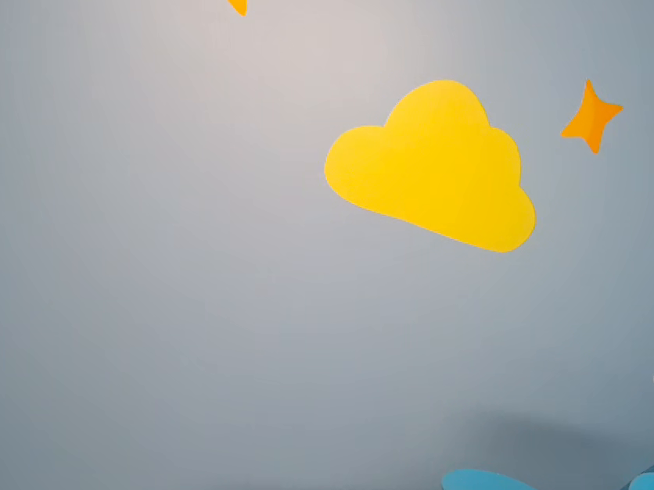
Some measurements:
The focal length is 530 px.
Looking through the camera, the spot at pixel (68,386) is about 17 inches away.
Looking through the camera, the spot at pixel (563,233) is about 24 inches away.
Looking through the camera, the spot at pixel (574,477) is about 27 inches away.
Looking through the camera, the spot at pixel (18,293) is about 16 inches away.
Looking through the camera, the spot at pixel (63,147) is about 16 inches away.
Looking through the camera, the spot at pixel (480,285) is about 23 inches away.
